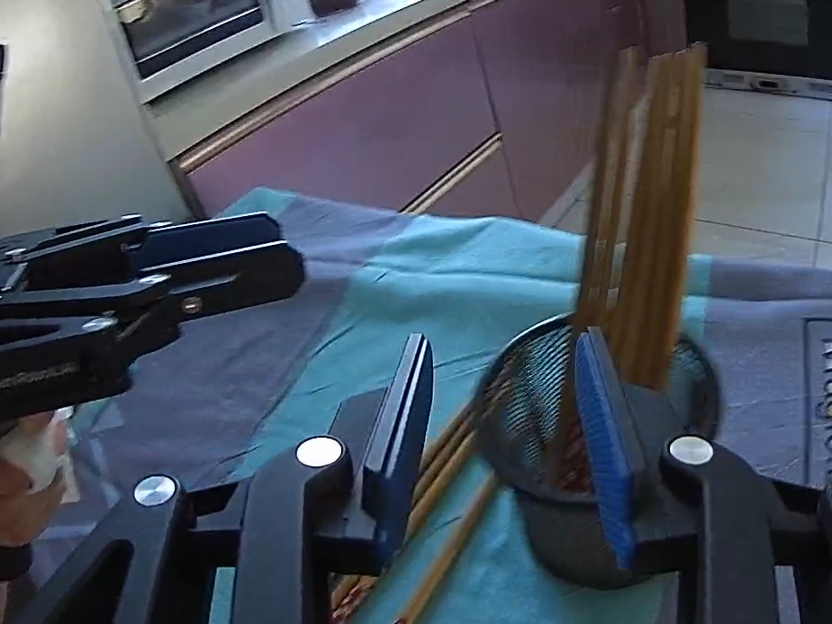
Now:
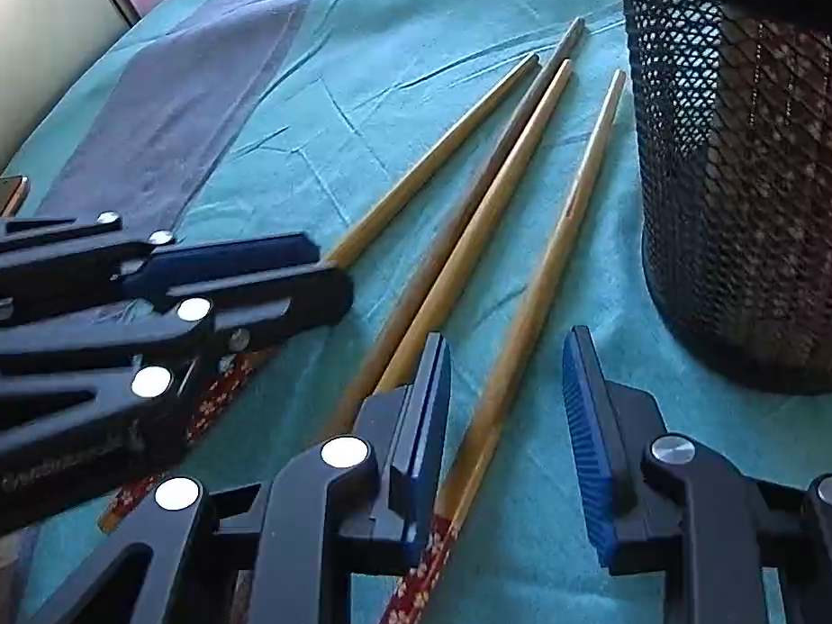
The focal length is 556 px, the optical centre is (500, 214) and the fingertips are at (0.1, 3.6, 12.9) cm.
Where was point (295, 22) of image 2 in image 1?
[339, 298]
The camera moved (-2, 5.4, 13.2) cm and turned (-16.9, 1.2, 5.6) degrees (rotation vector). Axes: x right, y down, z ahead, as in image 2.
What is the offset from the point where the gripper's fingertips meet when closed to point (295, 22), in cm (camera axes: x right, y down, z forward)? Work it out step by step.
Match in image 1: (339, 298)
Lens distortion: too large to triangulate
Depth ≈ 26.0 cm
Right of the camera ≈ -10.6 cm
Down from the camera ≈ -9.9 cm
From the fingertips = (right, down, depth) − fingertips = (-10.6, -9.9, 26.0) − (0.1, 3.6, 12.9) = (-10.7, -13.5, 13.1) cm
Would the fingertips close on that exact spot? no
